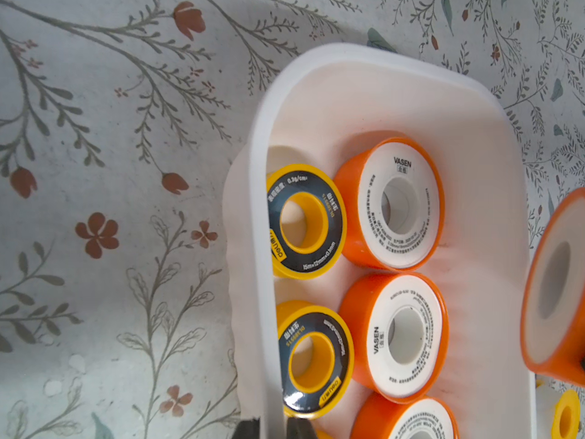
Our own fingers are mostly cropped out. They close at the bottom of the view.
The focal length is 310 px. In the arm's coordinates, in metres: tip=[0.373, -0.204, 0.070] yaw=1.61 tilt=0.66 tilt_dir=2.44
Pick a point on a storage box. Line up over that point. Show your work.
Storage box: pixel (386, 93)
Going straight down, the gripper lands at: (223, 372)
Gap right in the picture ≈ 0.067 m
Gap up in the picture ≈ 0.124 m
Picture right, in the arm's axes = (cos(yaw), sin(yaw)) = (cos(1.61), sin(1.61)) = (-0.039, 0.999)
Picture up, in the arm's axes = (-sin(yaw), cos(yaw)) = (-0.999, -0.039)
Move = gap right × picture right + gap up × picture up = 0.067 × (-0.039, 0.999) + 0.124 × (-0.999, -0.039) = (-0.126, 0.062) m
New position = tip + move = (0.373, -0.204) + (-0.126, 0.062) = (0.247, -0.142) m
Length of the move = √((-0.126)² + 0.062²) = 0.140 m
Lined up before the move (within 0.02 m)? 0.140 ≥ 0.02, so no
